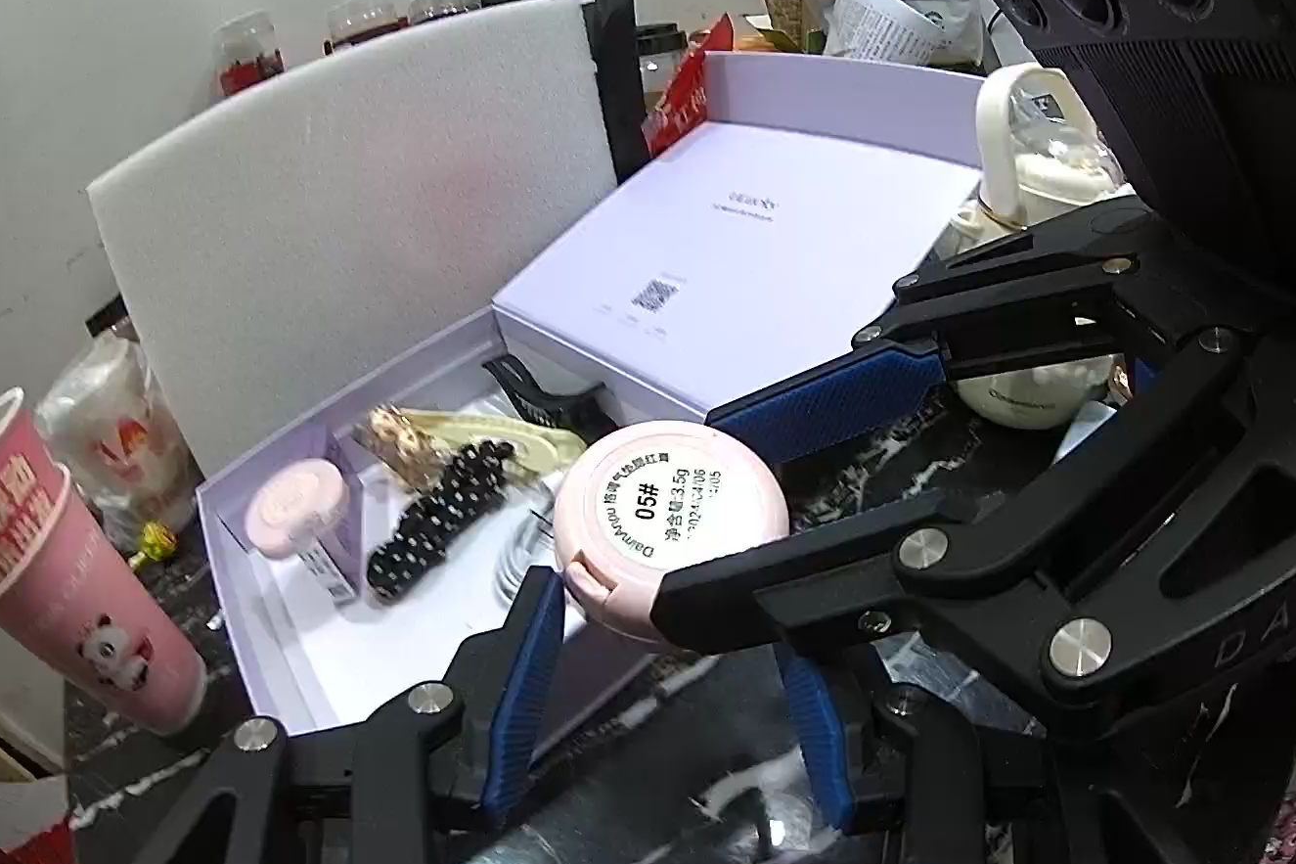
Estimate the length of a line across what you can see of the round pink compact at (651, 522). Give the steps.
Real size ≈ 4.6 cm
Endpoints: (571, 591), (743, 444)
Size in pixels = √((743 - 571)² + (591 - 444)²) = 226 px
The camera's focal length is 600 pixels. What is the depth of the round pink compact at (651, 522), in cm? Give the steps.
Distance from the camera = focal length × real size / size in pixels = 600 × 4.6 / 226 = 12.2 cm
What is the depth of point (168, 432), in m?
0.31
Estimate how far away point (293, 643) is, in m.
0.24
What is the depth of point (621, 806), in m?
0.18
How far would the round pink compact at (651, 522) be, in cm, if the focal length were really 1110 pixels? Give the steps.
Distance from the camera = focal length × real size / size in pixels = 1110 × 4.6 / 226 = 22.6 cm
